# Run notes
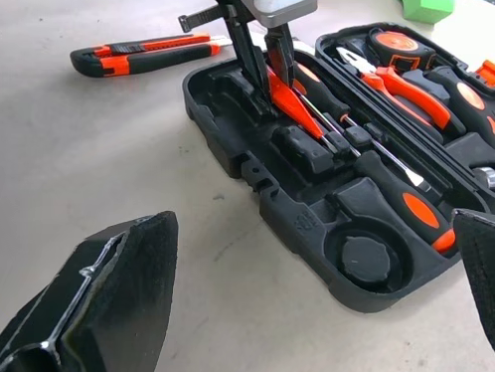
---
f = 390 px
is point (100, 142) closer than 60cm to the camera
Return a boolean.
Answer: true
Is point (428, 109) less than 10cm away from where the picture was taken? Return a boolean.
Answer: false
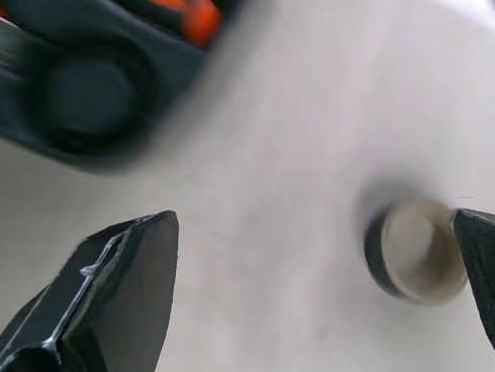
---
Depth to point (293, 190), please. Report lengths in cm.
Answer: Looks like 18.7cm.
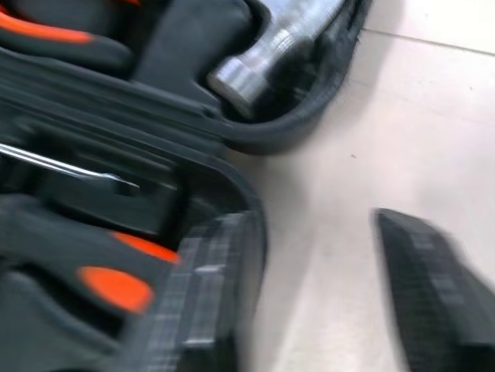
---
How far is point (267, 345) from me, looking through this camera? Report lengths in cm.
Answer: Somewhere near 12.7cm.
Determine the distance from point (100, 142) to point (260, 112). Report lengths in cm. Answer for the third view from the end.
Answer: approx 11.8cm
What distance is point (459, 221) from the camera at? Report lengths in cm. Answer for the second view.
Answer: Roughly 9.6cm.
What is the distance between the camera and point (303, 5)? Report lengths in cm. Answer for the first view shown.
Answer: Approximately 22.2cm.
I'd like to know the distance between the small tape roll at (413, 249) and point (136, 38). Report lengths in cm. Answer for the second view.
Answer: ~16.5cm
